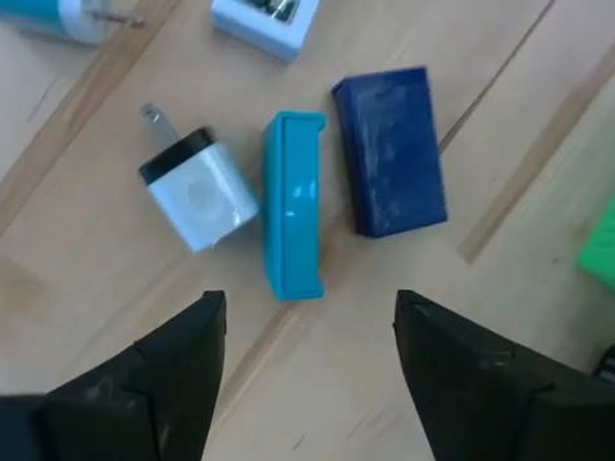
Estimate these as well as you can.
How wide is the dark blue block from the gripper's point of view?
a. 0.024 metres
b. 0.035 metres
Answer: b. 0.035 metres
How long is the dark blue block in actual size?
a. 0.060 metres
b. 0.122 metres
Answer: a. 0.060 metres
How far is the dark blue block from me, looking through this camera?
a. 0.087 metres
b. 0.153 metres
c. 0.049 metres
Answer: b. 0.153 metres
